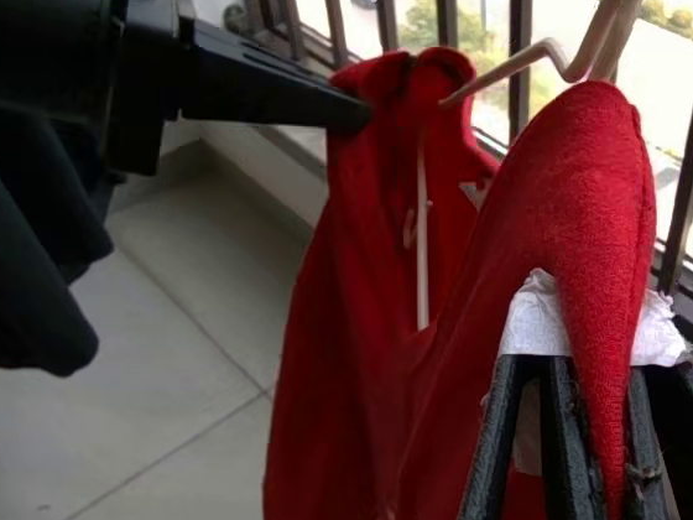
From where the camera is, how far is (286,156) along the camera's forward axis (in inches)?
59.17

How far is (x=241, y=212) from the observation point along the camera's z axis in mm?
1710

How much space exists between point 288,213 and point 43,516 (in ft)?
2.235

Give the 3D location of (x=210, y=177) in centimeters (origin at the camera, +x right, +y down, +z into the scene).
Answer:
(-27.2, -17.0, 181.2)

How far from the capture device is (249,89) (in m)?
0.303

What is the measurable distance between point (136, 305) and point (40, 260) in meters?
0.905

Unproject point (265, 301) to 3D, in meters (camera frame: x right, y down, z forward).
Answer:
(-0.137, 0.076, 1.505)

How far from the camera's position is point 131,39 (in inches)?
10.60

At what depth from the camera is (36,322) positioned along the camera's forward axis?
0.669m

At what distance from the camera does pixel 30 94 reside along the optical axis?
0.977ft

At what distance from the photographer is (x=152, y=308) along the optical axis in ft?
5.021

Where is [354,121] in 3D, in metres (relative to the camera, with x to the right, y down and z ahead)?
(0.005, -0.053, 0.321)

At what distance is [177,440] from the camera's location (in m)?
1.303

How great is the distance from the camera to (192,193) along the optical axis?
177.5 cm

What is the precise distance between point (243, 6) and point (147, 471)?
82.2cm

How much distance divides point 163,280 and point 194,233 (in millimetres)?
138
